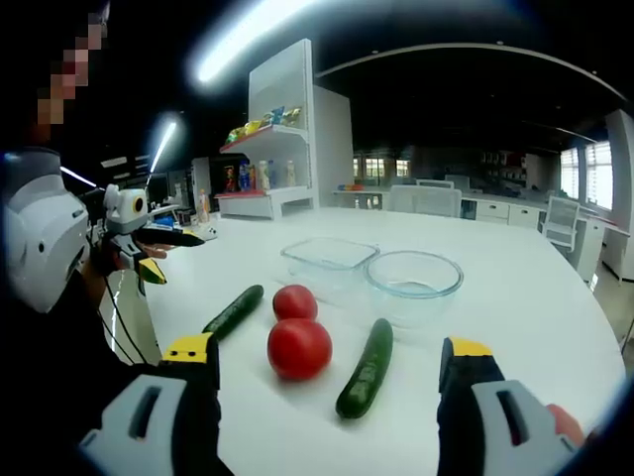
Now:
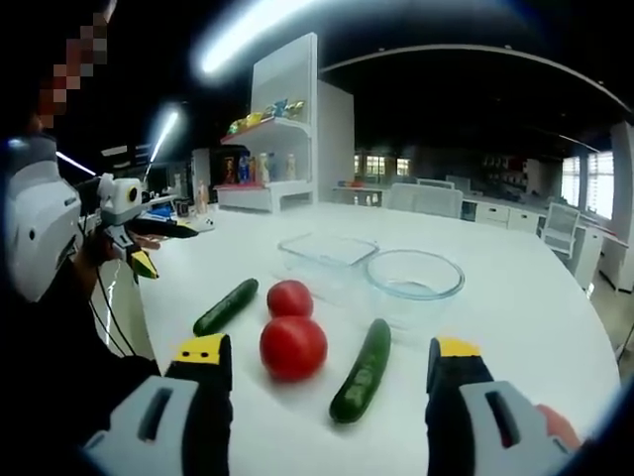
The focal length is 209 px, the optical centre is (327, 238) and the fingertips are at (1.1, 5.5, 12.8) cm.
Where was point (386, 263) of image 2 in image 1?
[387, 264]
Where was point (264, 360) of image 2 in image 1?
[272, 361]
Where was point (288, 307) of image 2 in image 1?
[293, 311]
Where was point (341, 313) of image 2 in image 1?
[344, 315]
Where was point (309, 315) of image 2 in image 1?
[313, 318]
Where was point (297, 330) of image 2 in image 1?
[302, 332]
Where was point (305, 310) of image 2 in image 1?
[309, 313]
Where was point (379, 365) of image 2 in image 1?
[382, 362]
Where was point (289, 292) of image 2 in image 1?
[294, 296]
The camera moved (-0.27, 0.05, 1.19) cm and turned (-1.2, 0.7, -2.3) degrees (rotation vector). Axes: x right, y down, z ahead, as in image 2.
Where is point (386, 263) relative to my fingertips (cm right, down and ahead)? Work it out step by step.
Match in image 1: (387, 264)
Lens distortion: small
Corrected for the turn = (387, 264) rotated by (1.2, -0.7, 2.3) degrees = (383, 262)
Disparity in x = 383 - 386 = -3 px, too small to triangulate
Estimated depth ≈ 37.0 cm
Right of the camera ≈ 10.9 cm
Down from the camera ≈ 4.5 cm
From the fingertips = (right, down, depth) - fingertips = (10.9, 4.5, 37.0) - (1.1, 5.5, 12.8) = (9.8, -1.0, 24.2) cm
Between the fingers? no
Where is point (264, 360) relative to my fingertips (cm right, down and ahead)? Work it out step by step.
Match in image 1: (272, 361)
Lens distortion: too large to triangulate
Estimated depth ≈ 18.2 cm
Right of the camera ≈ -6.5 cm
Down from the camera ≈ 12.6 cm
From the fingertips = (right, down, depth) - fingertips = (-6.5, 12.6, 18.2) - (1.1, 5.5, 12.8) = (-7.6, 7.1, 5.4) cm
Between the fingers? no
